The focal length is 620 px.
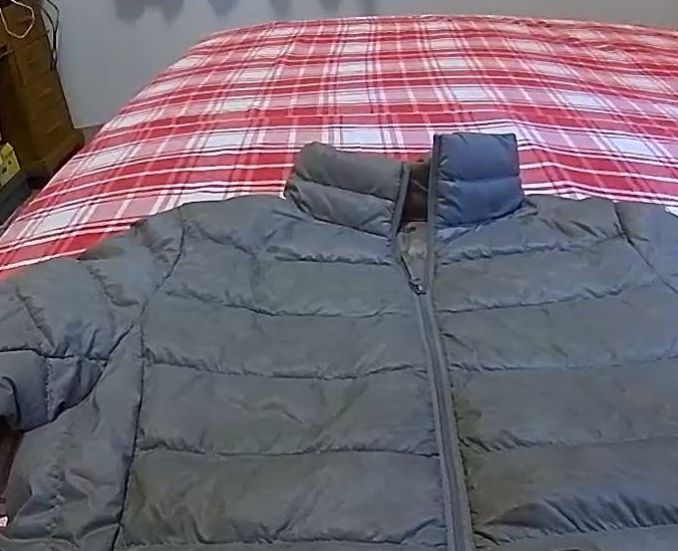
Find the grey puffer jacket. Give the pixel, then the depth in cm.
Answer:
[371, 536], 24.7 cm

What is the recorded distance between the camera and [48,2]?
2.055 m

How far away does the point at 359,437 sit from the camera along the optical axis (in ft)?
0.960

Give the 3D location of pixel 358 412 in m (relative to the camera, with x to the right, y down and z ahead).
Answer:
(0.010, 0.068, 0.302)

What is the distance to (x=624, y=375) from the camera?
0.308m

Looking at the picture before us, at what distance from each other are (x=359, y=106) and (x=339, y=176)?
1.048ft

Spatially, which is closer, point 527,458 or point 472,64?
point 527,458

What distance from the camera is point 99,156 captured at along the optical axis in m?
0.729

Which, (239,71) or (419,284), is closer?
(419,284)

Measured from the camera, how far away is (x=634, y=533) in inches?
9.28

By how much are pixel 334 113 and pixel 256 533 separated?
59.7 centimetres

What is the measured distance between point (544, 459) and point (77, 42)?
7.906ft

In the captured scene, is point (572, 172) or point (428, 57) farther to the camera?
point (428, 57)

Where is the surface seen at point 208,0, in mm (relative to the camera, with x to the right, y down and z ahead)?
(-450, -1027, 2091)

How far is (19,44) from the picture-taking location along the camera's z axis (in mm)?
1888

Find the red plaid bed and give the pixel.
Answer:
(622, 104)

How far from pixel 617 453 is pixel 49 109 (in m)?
2.330

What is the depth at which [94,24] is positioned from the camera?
2.122m

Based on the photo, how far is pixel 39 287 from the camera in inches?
14.85
